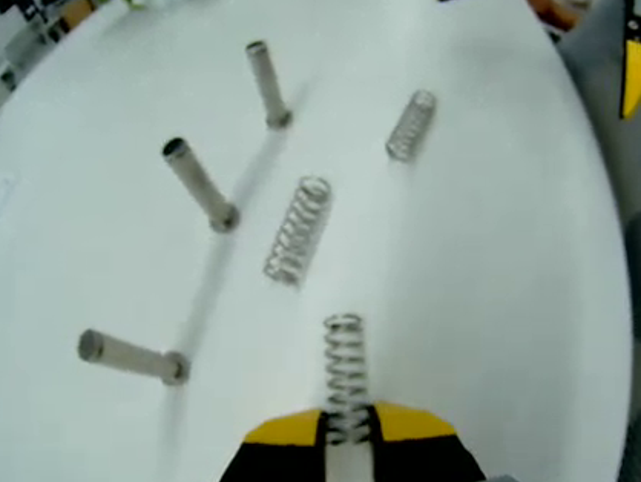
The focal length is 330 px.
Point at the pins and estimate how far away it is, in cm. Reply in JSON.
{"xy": [198, 183], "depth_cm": 13.0}
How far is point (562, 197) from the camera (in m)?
0.152
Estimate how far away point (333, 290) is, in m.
0.143
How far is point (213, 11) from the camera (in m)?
0.315
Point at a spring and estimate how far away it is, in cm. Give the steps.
Pixel: (344, 361)
Endpoints: (325, 379), (367, 379)
Apparent span = 367 - 325 = 42 px
True span ~ 1.7 cm
Depth = focal length * true span / apparent span = 330 * 1.7 / 42 = 13.4 cm
